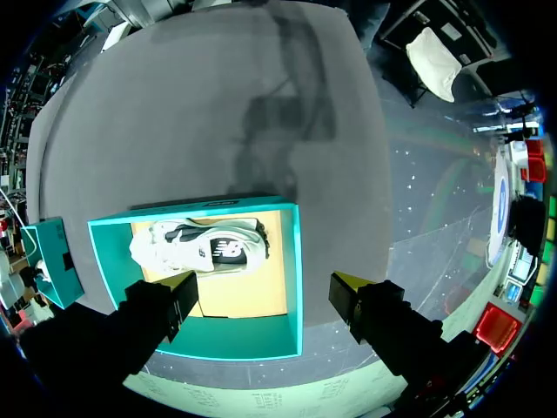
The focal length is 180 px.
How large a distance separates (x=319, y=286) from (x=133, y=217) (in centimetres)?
40.9

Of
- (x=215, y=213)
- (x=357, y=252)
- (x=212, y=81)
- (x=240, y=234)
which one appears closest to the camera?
(x=215, y=213)

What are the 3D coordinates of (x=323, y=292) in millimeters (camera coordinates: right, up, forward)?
(126, -206, 408)

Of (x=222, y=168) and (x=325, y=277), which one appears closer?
(x=222, y=168)

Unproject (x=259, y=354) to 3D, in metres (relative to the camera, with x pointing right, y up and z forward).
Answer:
(-0.024, -0.287, 0.277)

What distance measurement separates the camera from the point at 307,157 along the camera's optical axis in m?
0.364

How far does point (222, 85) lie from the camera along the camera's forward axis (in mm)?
328

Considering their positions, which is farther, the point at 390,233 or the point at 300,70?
the point at 390,233

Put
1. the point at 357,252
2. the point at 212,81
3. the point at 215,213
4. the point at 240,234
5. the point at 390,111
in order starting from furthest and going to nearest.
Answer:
the point at 390,111
the point at 357,252
the point at 212,81
the point at 240,234
the point at 215,213

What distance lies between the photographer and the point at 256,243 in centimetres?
28.3

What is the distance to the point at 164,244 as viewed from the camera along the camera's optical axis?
0.923 feet

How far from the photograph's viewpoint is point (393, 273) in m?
1.262

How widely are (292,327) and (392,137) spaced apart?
1.419m

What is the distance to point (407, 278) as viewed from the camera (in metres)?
1.295

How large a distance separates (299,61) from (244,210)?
0.378 metres

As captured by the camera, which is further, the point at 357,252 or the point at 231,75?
the point at 357,252

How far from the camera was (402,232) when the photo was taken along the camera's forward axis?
1.220 metres

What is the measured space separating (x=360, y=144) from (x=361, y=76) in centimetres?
20.2

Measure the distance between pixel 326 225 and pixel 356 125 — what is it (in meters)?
0.242

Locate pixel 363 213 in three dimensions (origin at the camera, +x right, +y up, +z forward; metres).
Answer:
(0.212, -0.013, 0.391)

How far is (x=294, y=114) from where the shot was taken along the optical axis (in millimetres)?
350

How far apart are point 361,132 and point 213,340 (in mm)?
575

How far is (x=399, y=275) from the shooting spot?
50.19 inches
